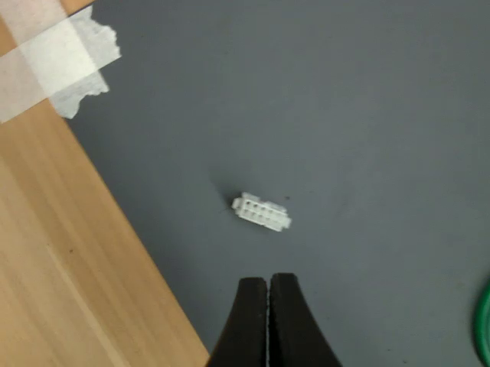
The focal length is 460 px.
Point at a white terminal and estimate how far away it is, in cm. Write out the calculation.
Location: (262, 212)
Opposite edges: (233, 201), (290, 223)
Size in pixels = √((290 − 233)² + (223 − 201)²) = 61 px
Actual size ≈ 3.3 cm
Depth = focal length × actual size / size in pixels = 460 × 3.3 / 61 = 24.9 cm
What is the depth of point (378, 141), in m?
0.259
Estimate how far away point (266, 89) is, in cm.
25.6
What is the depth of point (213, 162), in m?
0.257
